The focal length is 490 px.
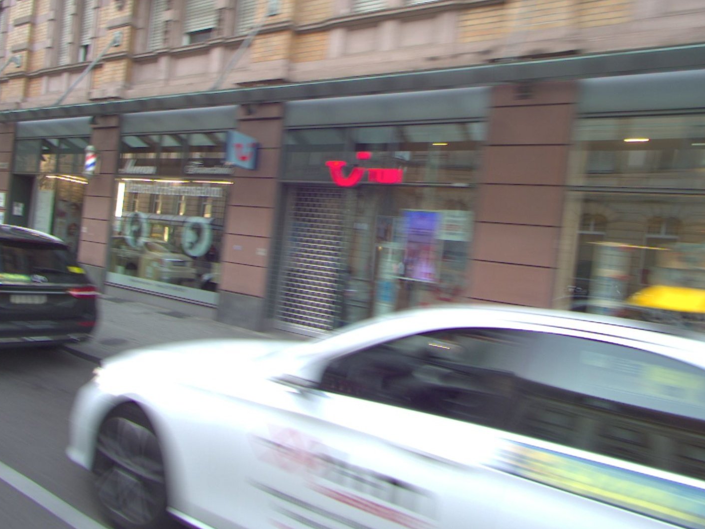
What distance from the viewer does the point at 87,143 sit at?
11021 millimetres

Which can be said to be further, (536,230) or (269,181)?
(269,181)

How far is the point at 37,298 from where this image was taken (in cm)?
499

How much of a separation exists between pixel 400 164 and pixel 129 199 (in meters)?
6.12

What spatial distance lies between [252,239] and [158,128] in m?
3.41

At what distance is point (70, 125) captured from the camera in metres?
11.3

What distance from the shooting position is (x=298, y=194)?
8412 millimetres

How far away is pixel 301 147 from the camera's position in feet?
26.4

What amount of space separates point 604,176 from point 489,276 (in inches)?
131

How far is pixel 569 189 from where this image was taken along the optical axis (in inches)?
237

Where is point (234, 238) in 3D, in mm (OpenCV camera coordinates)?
(-2075, -438, 8565)

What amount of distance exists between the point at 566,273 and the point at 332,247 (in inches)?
161

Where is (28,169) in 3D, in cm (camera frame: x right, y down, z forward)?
(-816, -228, 1212)

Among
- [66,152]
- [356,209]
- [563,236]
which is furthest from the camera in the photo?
[356,209]

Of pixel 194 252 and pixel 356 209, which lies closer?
pixel 194 252

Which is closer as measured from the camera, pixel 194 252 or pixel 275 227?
pixel 275 227

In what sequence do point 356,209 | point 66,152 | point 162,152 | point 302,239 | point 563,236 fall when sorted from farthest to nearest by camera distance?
point 356,209 > point 66,152 > point 162,152 > point 302,239 > point 563,236

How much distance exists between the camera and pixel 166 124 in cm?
969

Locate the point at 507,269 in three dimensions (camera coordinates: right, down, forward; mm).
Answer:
(1954, 67, 6275)

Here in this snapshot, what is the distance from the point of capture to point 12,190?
494 inches

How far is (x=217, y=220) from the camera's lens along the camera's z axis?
1663 centimetres

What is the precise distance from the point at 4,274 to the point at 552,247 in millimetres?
5987

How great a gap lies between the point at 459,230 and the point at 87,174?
809 cm
